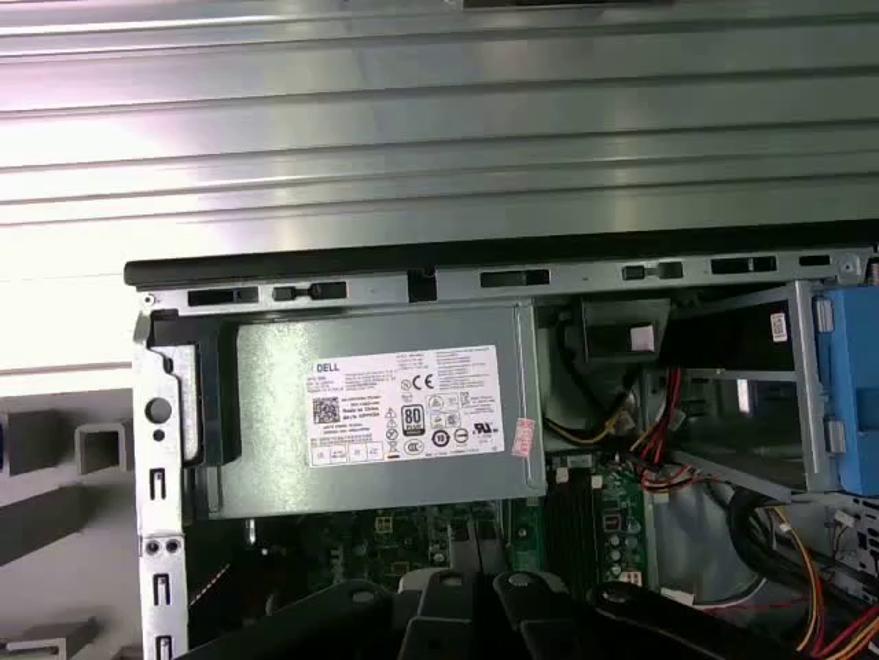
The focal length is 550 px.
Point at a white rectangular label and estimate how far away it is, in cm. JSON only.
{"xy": [416, 404], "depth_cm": 21.6}
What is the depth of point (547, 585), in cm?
10.6
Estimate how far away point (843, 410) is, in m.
0.212
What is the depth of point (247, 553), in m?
0.294
